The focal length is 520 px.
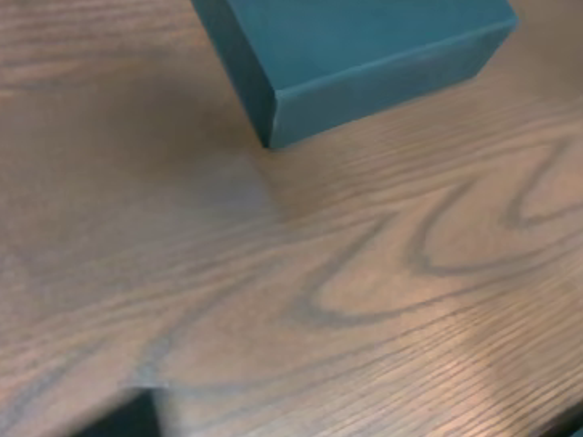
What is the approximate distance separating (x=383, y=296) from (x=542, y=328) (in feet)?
0.44

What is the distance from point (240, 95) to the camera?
409mm

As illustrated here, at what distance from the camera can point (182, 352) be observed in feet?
1.16

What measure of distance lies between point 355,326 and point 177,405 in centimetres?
12.8

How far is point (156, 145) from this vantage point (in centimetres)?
39.3

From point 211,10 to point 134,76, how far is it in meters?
0.07

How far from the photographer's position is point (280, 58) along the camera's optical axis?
33.0 centimetres

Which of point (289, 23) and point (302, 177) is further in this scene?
point (302, 177)

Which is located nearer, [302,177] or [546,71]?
[302,177]

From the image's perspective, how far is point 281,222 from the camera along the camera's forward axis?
387mm

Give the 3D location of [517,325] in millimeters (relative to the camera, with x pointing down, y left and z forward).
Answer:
(84, -177, 386)

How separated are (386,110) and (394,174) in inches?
2.23

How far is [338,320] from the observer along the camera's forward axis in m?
0.37

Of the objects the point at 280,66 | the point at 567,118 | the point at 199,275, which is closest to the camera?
the point at 280,66

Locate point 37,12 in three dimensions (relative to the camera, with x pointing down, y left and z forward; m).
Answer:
(-0.148, 0.179, 0.411)

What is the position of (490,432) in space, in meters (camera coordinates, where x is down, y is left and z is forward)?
(0.157, -0.145, 0.359)

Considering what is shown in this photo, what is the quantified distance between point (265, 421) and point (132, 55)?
280mm

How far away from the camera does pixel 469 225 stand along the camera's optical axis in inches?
15.95

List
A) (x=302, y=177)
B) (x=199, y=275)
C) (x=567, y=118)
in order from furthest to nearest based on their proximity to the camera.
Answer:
1. (x=567, y=118)
2. (x=302, y=177)
3. (x=199, y=275)

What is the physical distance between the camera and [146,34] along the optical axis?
0.42 metres

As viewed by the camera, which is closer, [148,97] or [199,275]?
[199,275]

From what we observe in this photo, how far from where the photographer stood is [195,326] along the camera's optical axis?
359 millimetres

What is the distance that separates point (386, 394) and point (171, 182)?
0.21 m
